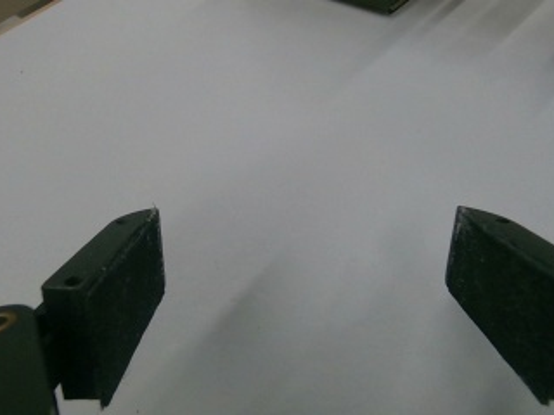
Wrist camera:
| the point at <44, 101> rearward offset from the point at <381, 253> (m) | 0.098 |
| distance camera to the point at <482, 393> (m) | 0.103 |
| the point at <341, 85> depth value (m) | 0.185 |
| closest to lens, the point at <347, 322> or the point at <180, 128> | point at <347, 322> |
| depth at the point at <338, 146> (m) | 0.163 |
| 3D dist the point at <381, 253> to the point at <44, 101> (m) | 0.222 |
